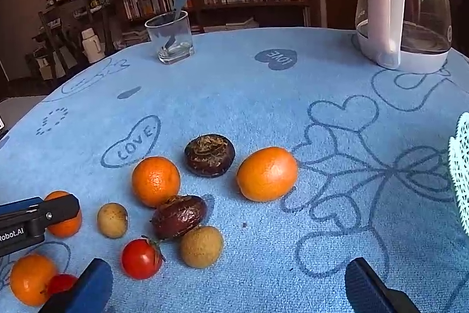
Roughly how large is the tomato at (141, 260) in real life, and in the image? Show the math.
True size ≈ 2.7 cm
Endpoints: (131, 240), (150, 277)
Apparent size = √((150 − 131)² + (277 − 240)²) = 42 px
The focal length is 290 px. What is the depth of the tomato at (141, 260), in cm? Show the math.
Distance = focal length × true size ÷ apparent size = 290 × 2.7 ÷ 42 = 18.6 cm
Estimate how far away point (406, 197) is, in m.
0.185
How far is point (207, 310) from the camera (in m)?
0.159
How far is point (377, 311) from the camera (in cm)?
7.7
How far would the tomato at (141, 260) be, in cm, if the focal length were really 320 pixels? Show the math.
Distance = focal length × true size ÷ apparent size = 320 × 2.7 ÷ 42 = 20.6 cm
